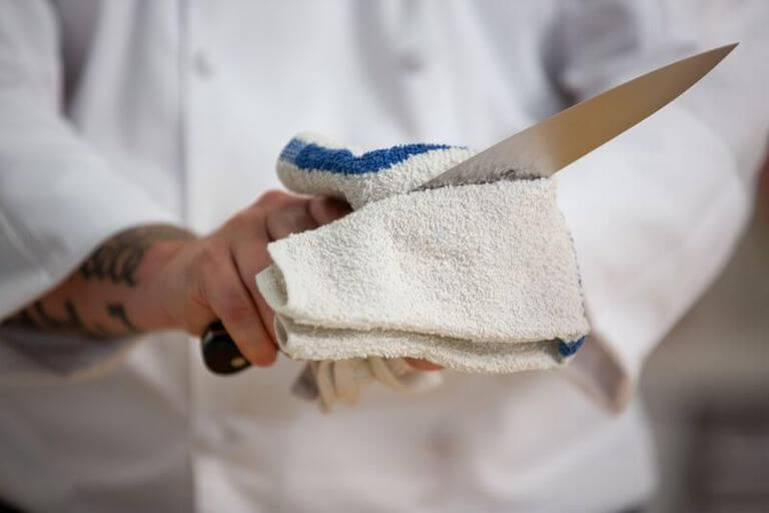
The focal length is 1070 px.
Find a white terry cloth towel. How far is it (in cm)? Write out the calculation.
Pixel: (419, 273)
Edge pixels: (271, 254), (581, 288)
Size in pixels = √((581 − 271)² + (288 − 254)²) = 312 px
Physical size ≈ 16.5 cm
Depth = focal length × physical size / size in pixels = 1070 × 16.5 / 312 = 56.6 cm
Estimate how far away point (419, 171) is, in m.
0.570
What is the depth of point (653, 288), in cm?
82.4
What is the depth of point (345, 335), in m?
0.551
